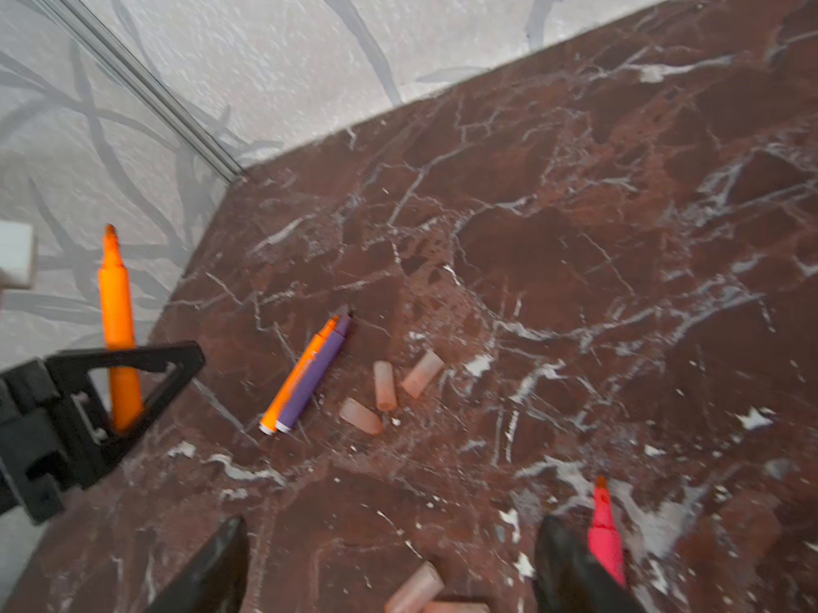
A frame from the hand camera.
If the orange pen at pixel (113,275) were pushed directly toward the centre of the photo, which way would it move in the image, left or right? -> Right
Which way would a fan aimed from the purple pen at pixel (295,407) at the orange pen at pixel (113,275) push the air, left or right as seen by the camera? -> Left
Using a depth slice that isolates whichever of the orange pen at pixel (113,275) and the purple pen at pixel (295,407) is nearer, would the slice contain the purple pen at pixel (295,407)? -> No
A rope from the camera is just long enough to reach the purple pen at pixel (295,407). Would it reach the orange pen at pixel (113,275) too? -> Yes
